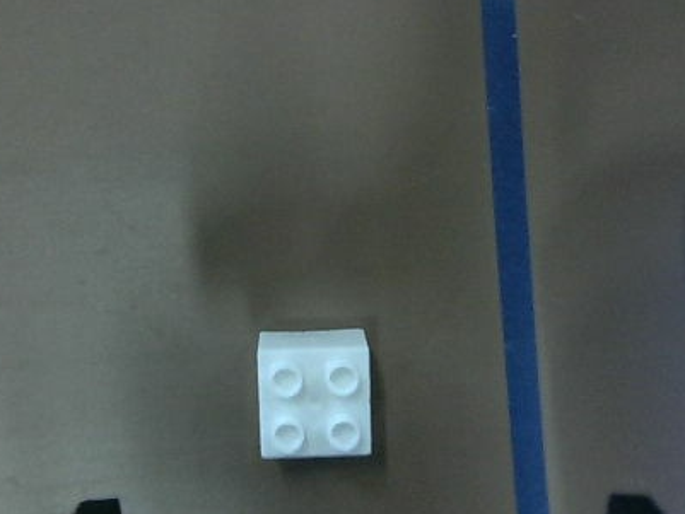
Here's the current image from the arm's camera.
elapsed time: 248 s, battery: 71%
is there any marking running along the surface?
yes, a blue stripe runs down the right side of it.
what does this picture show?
a white toy brick sits on a dull brownish-grey surface with a blue line to its right, and dark gripper tips peek in at the bottom corners.
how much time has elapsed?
248 seconds
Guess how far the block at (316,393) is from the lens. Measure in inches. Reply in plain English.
The distance between the lens and the block at (316,393) is 9.0 in.
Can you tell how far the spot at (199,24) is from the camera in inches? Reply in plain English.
The range from the camera to the spot at (199,24) is 8.7 in.
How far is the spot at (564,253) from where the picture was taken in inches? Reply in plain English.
In this image, the depth of the spot at (564,253) is roughly 9.4 in.
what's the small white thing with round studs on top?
it's a toy building brick, like a duplo block.
